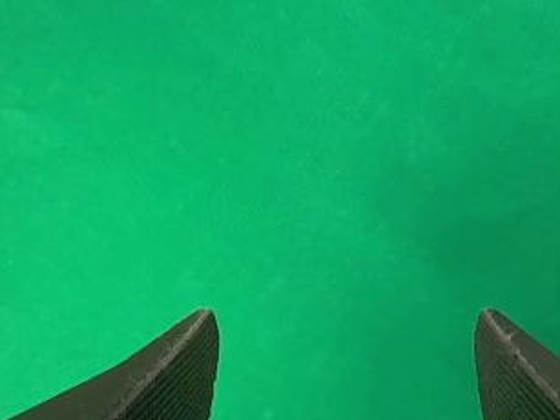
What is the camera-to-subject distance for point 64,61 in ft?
0.945

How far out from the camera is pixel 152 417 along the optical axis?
102mm

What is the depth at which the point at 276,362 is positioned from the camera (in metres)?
0.243

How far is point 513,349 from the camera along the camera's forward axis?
115 millimetres

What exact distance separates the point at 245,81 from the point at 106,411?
0.174m

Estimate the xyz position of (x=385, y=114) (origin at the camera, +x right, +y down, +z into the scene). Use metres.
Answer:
(0.034, -0.031, 0.229)

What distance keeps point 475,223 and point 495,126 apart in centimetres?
3.0

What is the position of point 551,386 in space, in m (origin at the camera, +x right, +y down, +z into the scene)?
(0.038, 0.025, 0.096)

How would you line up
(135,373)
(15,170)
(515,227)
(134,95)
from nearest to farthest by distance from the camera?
(135,373) < (515,227) < (134,95) < (15,170)

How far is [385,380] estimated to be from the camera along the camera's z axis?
0.226 meters

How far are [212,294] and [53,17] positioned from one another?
0.420 ft

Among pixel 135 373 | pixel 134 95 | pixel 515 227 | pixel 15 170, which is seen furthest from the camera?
pixel 15 170

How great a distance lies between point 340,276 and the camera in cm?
23.4

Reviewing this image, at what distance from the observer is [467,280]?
215mm

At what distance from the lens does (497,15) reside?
21.5 cm

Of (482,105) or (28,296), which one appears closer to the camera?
(482,105)

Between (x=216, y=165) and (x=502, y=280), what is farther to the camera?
(x=216, y=165)

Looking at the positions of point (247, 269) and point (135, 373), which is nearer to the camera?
point (135, 373)

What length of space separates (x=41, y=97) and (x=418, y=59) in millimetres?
153

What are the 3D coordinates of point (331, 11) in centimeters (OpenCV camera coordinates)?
(1.7, -6.5, 23.9)

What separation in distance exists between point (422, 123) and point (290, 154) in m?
0.046

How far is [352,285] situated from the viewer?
0.232m

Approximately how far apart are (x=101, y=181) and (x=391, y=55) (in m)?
0.120
